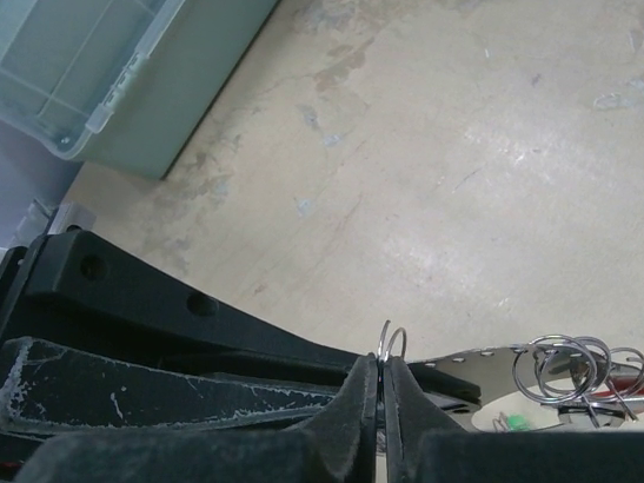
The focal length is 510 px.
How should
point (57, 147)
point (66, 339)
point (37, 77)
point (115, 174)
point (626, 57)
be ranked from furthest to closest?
point (115, 174)
point (57, 147)
point (37, 77)
point (626, 57)
point (66, 339)

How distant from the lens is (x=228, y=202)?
544 mm

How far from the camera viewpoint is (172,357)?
6.35 inches

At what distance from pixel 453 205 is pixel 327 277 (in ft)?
0.42

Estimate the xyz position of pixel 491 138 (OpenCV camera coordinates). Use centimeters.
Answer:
(14.0, -8.5, 41.0)

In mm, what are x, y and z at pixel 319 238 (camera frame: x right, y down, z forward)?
(-1, -2, 473)

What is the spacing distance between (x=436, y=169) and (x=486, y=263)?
95 mm

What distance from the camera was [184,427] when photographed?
14.7 centimetres

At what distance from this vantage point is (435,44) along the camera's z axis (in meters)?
0.46

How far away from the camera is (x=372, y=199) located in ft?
1.49

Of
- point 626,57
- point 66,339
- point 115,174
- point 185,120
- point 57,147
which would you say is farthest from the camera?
point 115,174

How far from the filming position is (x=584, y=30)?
15.46 inches

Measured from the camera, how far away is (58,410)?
133 mm

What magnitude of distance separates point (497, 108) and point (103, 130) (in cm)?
35.8

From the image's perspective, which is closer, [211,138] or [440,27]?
[440,27]

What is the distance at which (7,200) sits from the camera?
0.69 m

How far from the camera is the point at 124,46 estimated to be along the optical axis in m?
0.49

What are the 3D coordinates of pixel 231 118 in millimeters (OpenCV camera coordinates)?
(-95, -132, 575)

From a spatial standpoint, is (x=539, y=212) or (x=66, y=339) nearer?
(x=66, y=339)

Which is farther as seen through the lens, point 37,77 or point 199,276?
point 199,276

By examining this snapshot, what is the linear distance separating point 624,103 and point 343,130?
0.799ft

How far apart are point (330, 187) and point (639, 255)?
267mm

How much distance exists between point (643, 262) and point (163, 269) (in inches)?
18.03
